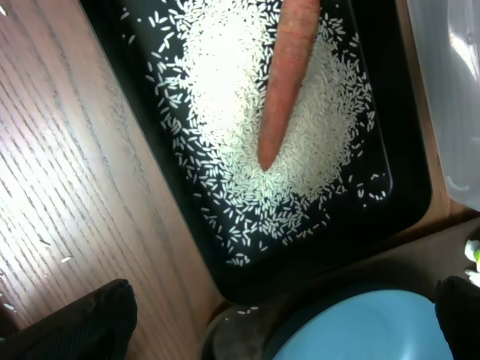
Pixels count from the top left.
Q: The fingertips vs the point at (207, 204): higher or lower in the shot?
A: lower
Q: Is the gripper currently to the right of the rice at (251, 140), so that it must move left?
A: yes
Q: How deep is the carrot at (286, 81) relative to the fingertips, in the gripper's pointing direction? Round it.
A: 16 centimeters
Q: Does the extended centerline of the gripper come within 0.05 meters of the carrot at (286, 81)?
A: yes
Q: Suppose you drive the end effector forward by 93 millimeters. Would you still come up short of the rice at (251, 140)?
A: yes
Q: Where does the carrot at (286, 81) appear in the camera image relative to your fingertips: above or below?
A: above
